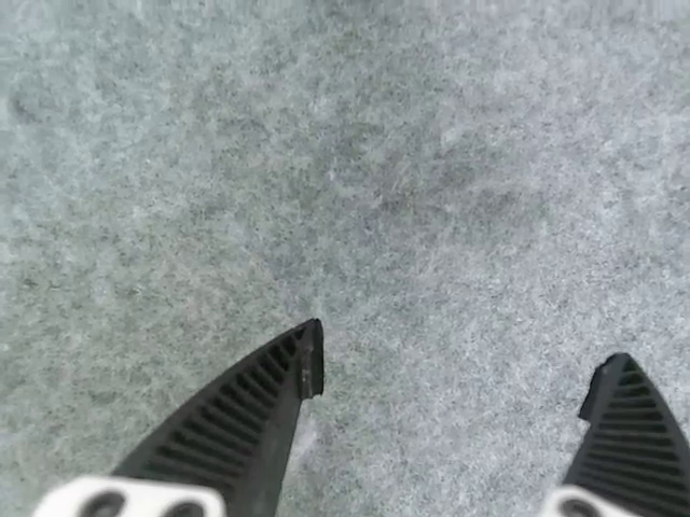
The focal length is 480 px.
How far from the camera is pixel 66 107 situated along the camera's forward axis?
16.6 cm

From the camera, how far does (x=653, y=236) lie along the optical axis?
175 millimetres

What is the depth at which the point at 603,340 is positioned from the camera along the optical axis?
0.17 metres

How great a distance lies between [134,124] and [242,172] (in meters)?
0.04

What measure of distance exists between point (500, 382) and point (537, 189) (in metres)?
0.07

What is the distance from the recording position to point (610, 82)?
0.17 meters

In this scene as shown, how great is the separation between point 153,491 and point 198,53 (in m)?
0.14

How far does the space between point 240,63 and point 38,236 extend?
0.09 meters

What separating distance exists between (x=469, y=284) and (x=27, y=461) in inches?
6.43

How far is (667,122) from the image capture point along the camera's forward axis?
6.90 inches

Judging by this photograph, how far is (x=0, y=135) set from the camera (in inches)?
6.48

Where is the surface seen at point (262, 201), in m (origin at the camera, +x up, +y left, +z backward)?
(0.020, 0.032, -0.169)

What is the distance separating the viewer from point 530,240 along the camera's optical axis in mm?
174

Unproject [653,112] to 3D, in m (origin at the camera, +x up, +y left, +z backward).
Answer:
(0.053, -0.107, -0.175)

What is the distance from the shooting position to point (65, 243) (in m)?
0.17

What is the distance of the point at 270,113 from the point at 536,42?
0.319ft

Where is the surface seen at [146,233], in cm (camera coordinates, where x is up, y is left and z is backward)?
(0.9, 7.2, -16.7)

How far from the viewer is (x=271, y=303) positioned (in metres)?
0.17
